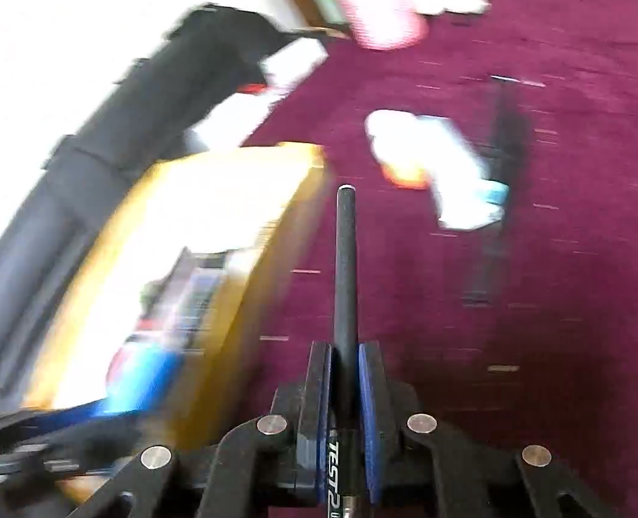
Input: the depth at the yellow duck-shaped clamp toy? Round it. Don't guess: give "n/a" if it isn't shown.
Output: n/a
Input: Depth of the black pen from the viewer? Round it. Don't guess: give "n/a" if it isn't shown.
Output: 14cm
